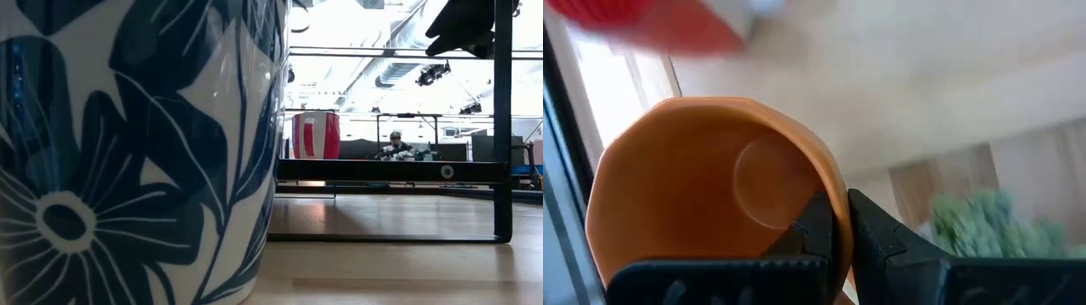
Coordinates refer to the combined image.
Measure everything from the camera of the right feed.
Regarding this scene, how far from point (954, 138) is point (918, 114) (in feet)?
0.099

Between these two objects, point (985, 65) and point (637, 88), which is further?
point (637, 88)

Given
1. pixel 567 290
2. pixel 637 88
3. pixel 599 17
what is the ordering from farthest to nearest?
pixel 567 290 → pixel 637 88 → pixel 599 17

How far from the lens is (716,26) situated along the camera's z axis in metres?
0.157

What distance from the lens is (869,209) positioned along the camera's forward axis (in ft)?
0.281

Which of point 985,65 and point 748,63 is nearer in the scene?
point 985,65

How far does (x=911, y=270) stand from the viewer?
0.048 metres

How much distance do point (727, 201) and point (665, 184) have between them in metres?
0.033

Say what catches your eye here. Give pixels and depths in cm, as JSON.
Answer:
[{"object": "orange mug", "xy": [713, 194], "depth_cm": 14.0}]

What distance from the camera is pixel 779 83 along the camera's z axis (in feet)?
0.698

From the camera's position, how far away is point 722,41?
182 mm

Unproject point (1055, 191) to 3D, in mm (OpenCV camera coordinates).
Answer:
(199, 31, 226)

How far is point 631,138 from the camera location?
99 millimetres

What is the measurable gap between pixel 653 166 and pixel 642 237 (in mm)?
29

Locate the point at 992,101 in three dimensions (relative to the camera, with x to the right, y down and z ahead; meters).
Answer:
(0.121, -0.037, 0.188)

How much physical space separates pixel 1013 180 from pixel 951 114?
9.5 centimetres

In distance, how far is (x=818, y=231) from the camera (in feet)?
0.231

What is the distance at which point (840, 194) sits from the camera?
0.085 metres
